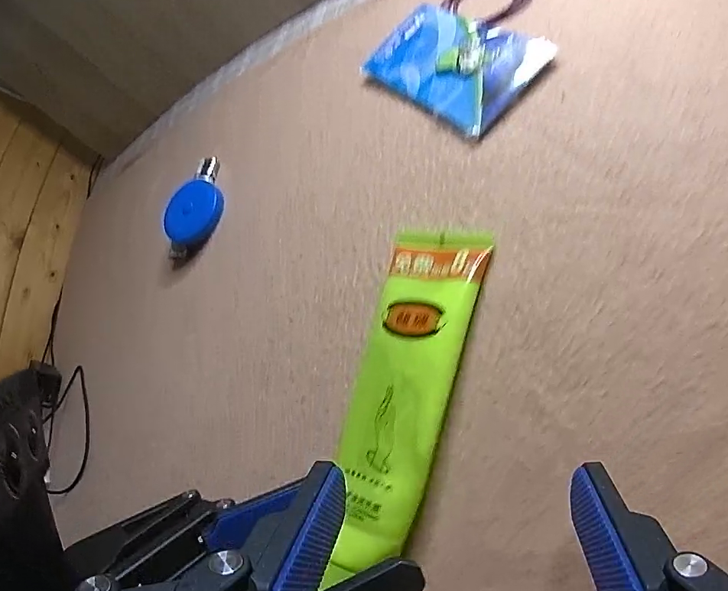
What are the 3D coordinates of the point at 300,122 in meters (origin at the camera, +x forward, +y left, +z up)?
(0.295, 0.044, 0.113)

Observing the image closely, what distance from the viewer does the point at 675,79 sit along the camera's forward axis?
0.145 meters

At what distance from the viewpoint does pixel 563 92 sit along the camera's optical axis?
176mm

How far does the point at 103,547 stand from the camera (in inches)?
6.07

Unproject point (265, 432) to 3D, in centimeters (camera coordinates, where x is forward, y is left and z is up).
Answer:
(22.9, 5.1, -6.7)

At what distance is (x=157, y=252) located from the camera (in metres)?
0.384

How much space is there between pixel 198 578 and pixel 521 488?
11.0cm

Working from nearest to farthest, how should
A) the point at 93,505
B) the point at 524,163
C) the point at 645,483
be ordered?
the point at 645,483
the point at 524,163
the point at 93,505

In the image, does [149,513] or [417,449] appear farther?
[149,513]

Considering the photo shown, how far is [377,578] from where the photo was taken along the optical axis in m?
0.116

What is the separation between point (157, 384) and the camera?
0.320 meters

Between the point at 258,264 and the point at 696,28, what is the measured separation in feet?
0.841

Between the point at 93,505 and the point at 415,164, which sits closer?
the point at 415,164

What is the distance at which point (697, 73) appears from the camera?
5.48 inches

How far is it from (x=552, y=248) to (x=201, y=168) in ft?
0.943

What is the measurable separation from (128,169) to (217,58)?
0.661ft

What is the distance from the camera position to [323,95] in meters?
0.290

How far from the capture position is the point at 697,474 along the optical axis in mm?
106

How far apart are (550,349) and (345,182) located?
14.3 centimetres

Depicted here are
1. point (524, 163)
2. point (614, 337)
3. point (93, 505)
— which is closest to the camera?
point (614, 337)

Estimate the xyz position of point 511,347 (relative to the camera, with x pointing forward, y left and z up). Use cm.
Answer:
(15.9, -5.1, -1.8)

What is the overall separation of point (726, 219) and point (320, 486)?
5.81 inches

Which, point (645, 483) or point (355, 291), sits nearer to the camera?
point (645, 483)
